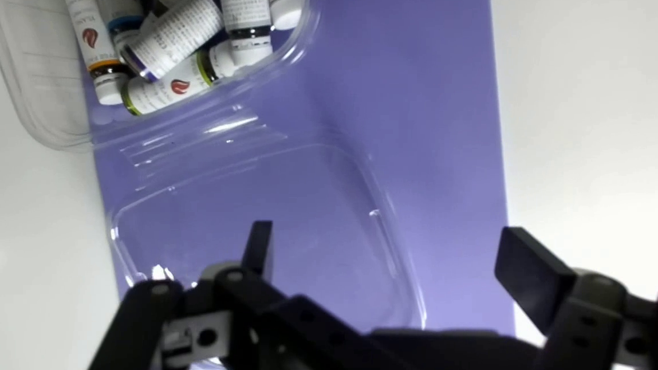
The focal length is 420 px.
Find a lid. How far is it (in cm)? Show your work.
Location: (109, 83)
Opposite edges: (111, 74), (111, 105)
Span in pixels = 105 − 74 = 31 px
Real span ≈ 2.0 cm
Distance = focal length × real span ÷ span in pixels = 420 × 2.0 ÷ 31 = 27.1 cm
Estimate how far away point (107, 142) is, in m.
0.295
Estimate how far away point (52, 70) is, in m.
0.291
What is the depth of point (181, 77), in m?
0.245
